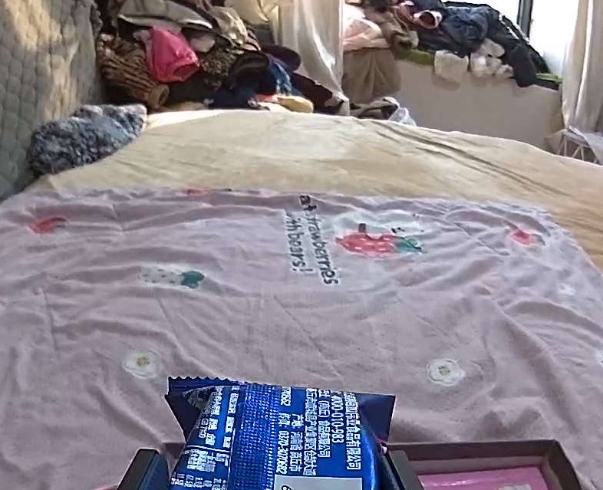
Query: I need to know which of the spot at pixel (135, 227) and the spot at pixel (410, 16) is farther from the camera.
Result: The spot at pixel (410, 16).
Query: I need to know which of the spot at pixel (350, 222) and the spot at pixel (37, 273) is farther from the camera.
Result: The spot at pixel (350, 222).
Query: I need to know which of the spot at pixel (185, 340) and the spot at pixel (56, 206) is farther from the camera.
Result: The spot at pixel (56, 206).
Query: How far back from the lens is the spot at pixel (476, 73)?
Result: 2.491 metres.
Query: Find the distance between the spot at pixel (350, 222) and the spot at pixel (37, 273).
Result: 0.436 metres.
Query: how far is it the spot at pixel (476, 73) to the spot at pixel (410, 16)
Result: 0.492 metres.
